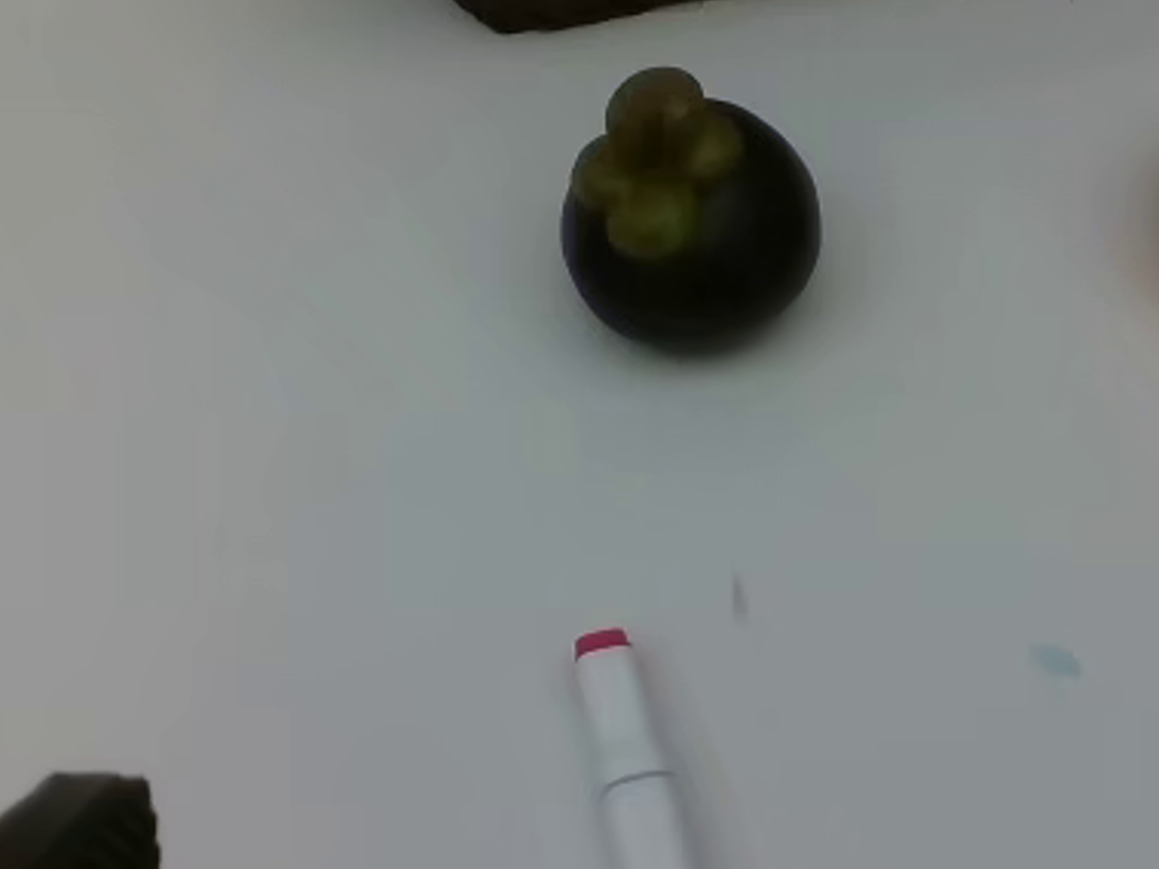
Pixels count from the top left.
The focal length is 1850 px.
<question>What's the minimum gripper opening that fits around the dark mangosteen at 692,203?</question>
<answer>5.8 cm</answer>
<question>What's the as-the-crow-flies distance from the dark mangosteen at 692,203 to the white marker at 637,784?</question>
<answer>12.4 cm</answer>
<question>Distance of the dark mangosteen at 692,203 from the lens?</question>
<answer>40.4 cm</answer>
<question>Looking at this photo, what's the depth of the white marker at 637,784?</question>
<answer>36.9 cm</answer>
